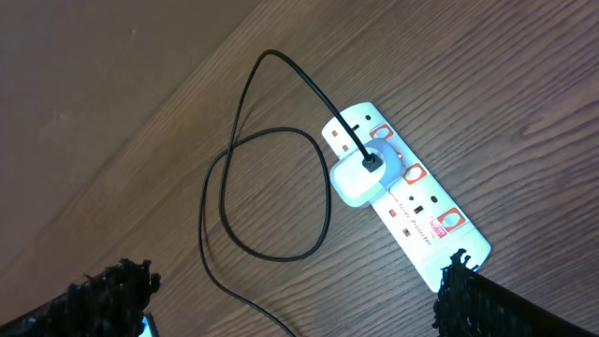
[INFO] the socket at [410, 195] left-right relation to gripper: Right.
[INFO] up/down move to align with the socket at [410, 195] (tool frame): Down 7.6 centimetres.
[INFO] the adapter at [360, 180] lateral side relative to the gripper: Right.
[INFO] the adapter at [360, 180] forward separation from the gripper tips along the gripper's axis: 18.7 centimetres.
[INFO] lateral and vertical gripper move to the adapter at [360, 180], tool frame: Right 6.0 centimetres, down 6.0 centimetres.
